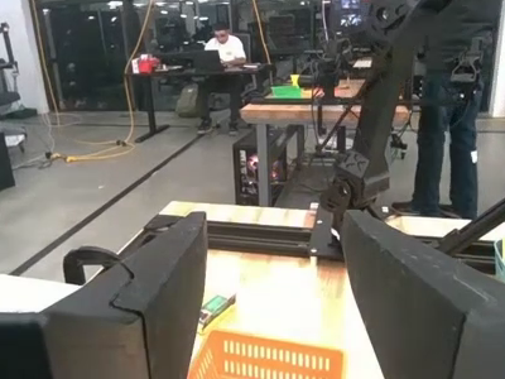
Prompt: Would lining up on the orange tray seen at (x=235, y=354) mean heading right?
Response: No

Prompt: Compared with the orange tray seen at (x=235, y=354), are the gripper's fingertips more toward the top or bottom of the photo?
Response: Top

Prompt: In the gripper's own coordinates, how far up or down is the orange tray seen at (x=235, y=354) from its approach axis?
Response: 31.2 cm down

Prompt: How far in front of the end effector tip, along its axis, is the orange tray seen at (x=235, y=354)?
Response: 25.8 cm

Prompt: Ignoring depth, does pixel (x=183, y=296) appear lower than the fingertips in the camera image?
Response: Yes

